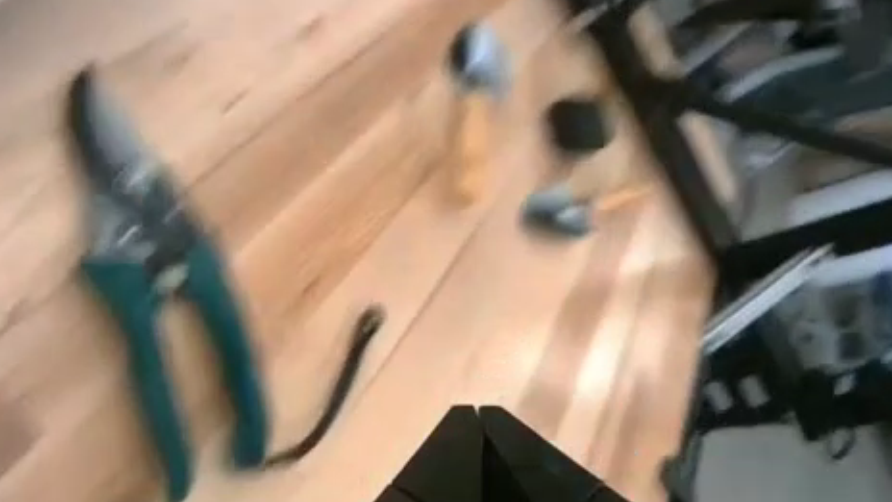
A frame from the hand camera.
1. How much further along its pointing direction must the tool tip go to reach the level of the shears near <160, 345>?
Around 5.6 inches
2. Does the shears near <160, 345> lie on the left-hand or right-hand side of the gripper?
Left
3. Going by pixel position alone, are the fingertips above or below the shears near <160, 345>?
Below
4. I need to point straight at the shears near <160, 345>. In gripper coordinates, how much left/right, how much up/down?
Left by 4.7 inches / down by 1.4 inches
